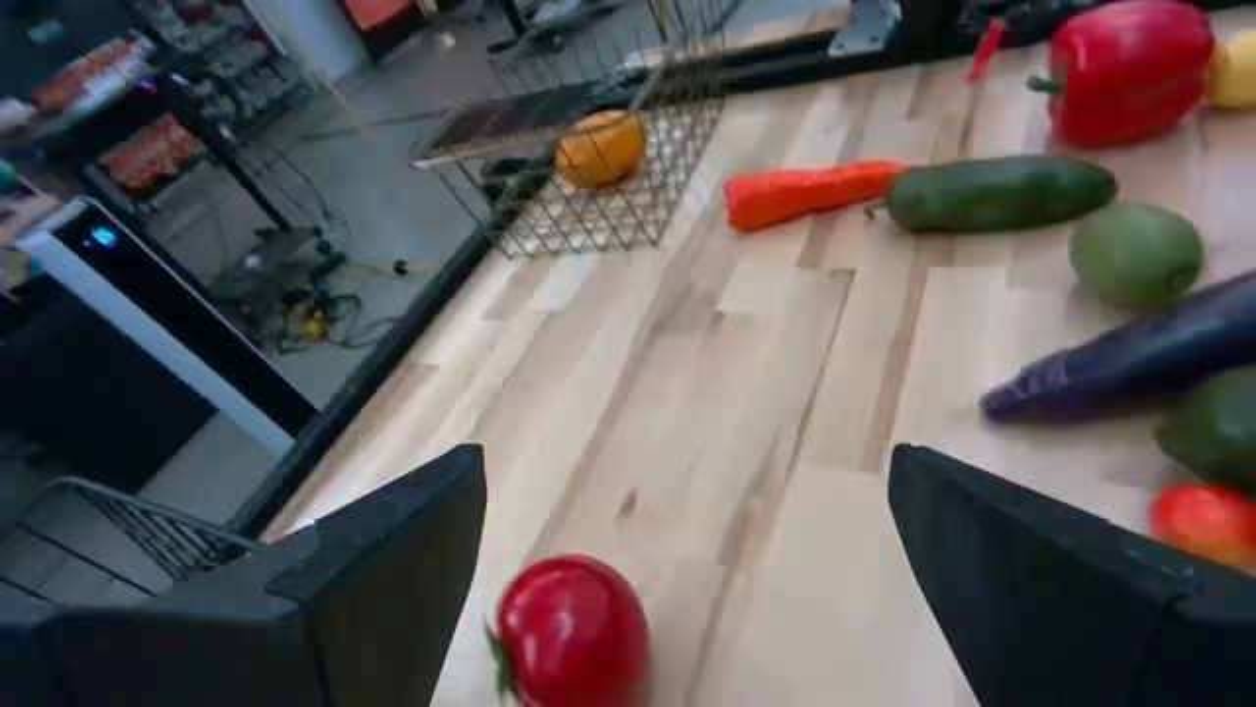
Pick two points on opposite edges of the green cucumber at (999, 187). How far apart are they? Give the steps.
Real span ≈ 4.5 cm
Edges: (997, 157), (1004, 230)
Span in pixels = √((1004 - 997)² + (230 - 157)²) = 73 px
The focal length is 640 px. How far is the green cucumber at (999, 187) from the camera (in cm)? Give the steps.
Depth = focal length · real span / span in pixels = 640 · 4.5 / 73 = 39.5 cm
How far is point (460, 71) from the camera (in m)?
4.355
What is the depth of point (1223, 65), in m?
0.371
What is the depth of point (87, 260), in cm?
131.3
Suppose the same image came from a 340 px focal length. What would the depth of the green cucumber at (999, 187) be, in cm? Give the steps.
Depth = focal length · real span / span in pixels = 340 · 4.5 / 73 = 21.0 cm
